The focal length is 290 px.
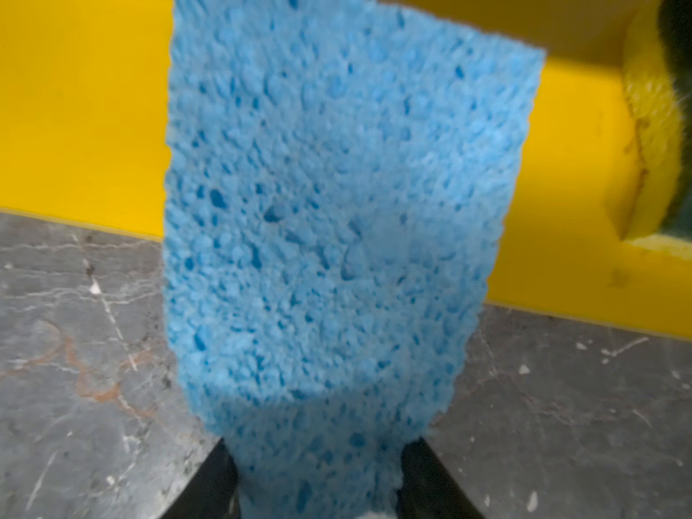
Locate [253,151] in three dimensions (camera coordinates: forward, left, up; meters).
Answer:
(0.060, 0.020, 0.021)

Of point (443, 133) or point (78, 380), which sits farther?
point (78, 380)

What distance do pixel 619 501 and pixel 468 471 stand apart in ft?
0.195

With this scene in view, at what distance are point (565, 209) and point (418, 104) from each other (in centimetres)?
9.5

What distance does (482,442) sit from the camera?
0.120 meters

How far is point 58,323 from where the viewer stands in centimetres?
10.8

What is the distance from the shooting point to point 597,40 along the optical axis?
138mm

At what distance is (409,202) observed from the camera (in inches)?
2.68

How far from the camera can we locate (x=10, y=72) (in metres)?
0.109

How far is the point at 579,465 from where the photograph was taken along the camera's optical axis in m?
0.123

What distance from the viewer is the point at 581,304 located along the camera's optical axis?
0.120 metres

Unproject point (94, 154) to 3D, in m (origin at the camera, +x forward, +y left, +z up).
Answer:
(0.108, 0.101, 0.039)

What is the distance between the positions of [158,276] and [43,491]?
0.084 metres

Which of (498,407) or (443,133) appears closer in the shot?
(443,133)

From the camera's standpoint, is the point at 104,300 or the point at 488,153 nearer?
the point at 488,153

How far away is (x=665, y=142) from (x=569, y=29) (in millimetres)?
60

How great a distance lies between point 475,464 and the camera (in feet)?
0.387
